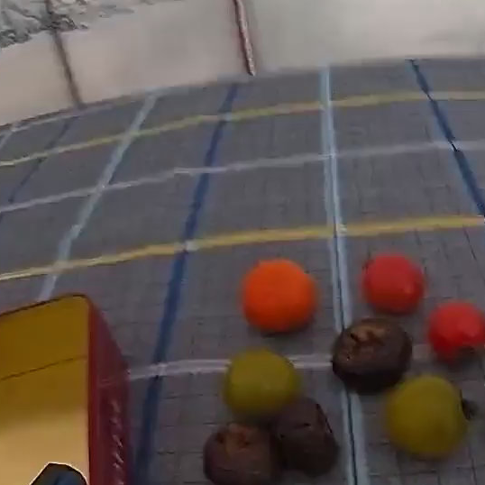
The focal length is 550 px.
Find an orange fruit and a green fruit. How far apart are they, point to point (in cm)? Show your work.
Orange fruit: pixel (280, 293), depth ≈ 28.9 cm
Green fruit: pixel (260, 382), depth ≈ 24.8 cm
Offset across the image ≈ 4.2 cm
Depth offset = 28.9 - 24.8 = 4.1 cm
Straight-line distance = √(offset across the image² + depth offset²) = √(4.2² + 4.1²) = 5.9 cm
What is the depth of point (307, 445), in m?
0.232
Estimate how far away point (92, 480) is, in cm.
19.5
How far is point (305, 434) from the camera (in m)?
0.232
